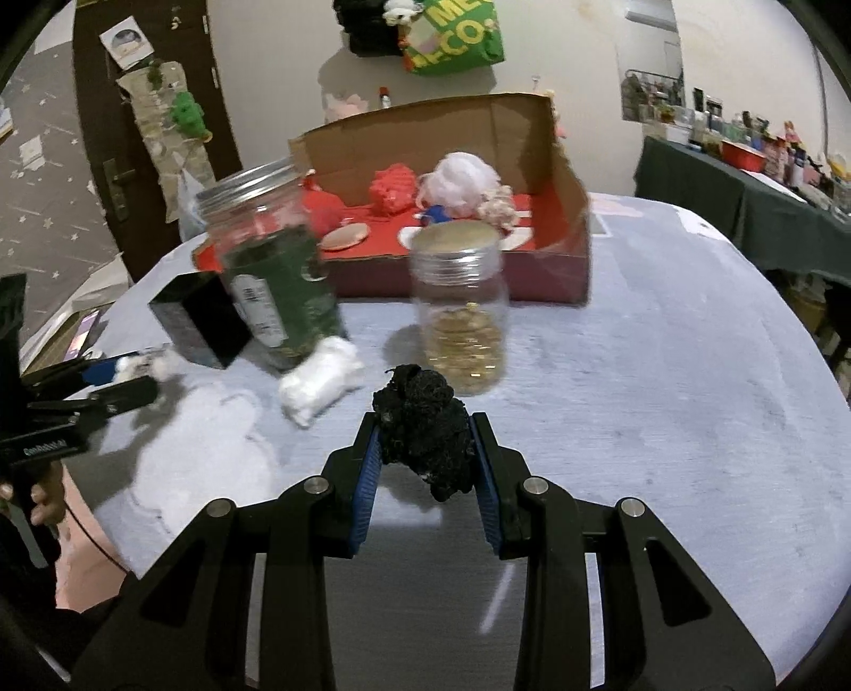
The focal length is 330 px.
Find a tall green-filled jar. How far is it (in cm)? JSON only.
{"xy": [277, 287], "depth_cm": 15.2}
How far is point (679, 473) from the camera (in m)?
0.103
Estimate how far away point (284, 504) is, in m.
0.065
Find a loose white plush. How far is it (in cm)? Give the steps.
Position in the image: (322, 380)
Opposite edges: (305, 360), (337, 400)
Size in pixels = √((337 − 305)² + (400 − 360)²) = 51 px
Real size ≈ 2.7 cm
Depth = focal length × real size / size in pixels = 330 × 2.7 / 51 = 17.5 cm
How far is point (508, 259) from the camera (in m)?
0.188
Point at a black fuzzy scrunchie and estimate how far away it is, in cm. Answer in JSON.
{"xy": [426, 431], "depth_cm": 10.3}
